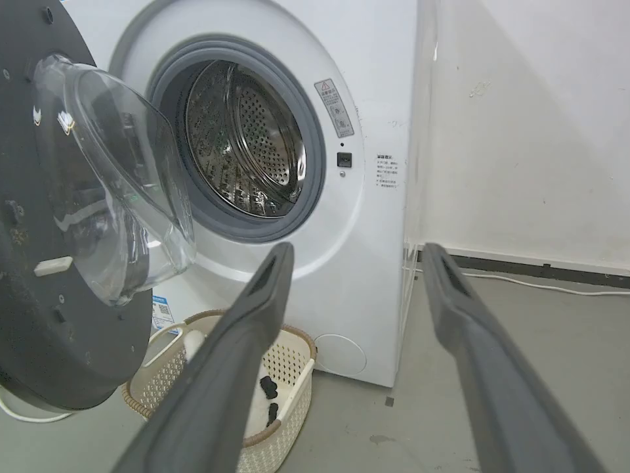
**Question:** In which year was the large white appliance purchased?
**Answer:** Cannot be determined from the photo

**Question:** Which is nearer to us in this shot, the door at [8, 230] or the machine at [350, 217]?
**Answer:** The door.

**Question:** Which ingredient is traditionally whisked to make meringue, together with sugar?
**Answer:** Egg whites

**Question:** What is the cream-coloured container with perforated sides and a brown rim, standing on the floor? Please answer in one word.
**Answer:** Basket

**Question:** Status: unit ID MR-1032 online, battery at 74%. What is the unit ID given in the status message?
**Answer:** The unit ID is MR-1032.

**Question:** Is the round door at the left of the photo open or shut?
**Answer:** The round door is open.

**Question:** Okay, the spot at pixel [455, 451] versus the spot at pixel [37, 286]: which one's closer to the camera?
**Answer:** The spot at pixel [37, 286].

